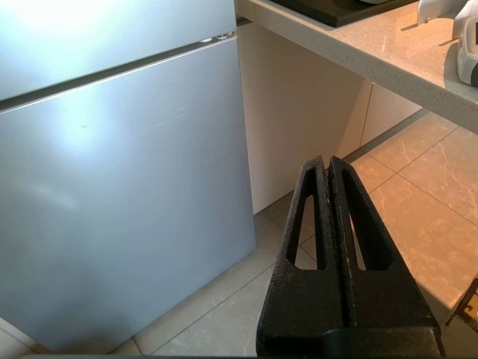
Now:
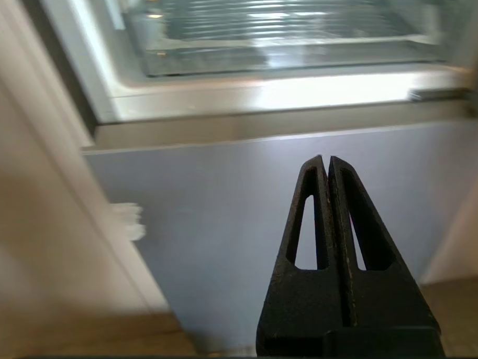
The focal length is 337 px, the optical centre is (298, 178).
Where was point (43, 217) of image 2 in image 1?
out of view
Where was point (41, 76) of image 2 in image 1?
out of view
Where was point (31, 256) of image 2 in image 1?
out of view
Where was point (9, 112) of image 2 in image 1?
out of view
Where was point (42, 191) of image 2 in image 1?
out of view
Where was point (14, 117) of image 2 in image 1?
out of view
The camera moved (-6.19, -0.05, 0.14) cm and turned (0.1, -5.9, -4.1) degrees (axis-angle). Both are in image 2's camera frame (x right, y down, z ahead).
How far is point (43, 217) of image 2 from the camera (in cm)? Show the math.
Match in image 1: out of view, so can't triangulate
Depth ≈ 62.0 cm
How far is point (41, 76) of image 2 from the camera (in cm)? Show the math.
Match in image 1: out of view, so can't triangulate
Depth ≈ 44.1 cm
